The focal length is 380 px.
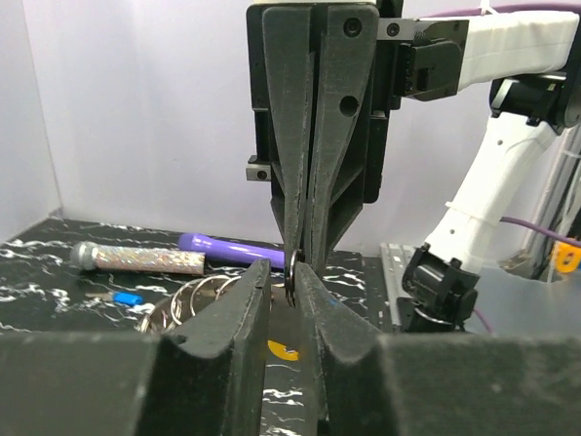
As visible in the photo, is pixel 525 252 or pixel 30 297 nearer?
pixel 30 297

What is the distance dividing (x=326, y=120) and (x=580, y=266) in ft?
2.746

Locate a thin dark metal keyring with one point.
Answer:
(291, 276)

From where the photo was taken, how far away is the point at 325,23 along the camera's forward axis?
0.166m

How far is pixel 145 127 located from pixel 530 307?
0.799 m

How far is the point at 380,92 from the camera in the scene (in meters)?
0.200

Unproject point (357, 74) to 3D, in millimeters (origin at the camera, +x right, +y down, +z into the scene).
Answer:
(29, -62, 165)

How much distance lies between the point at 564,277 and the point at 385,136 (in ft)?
2.495

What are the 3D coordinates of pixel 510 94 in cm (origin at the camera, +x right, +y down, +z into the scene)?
(25.4, -14.3, 44.2)

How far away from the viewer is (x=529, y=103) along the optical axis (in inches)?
16.97

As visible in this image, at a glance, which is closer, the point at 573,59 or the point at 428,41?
the point at 428,41

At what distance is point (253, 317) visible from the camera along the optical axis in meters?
0.090

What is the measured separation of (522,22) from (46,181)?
903mm

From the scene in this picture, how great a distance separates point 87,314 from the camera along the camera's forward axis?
56.4 cm

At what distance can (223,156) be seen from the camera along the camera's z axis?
0.776 meters

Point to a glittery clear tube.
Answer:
(137, 258)

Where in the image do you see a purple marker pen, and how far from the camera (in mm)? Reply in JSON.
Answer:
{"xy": [230, 248], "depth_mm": 710}

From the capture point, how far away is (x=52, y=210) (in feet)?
2.845

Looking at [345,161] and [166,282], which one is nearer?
[345,161]

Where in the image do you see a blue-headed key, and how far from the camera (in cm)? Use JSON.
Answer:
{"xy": [127, 298], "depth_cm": 59.9}

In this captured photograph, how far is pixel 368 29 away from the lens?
162mm
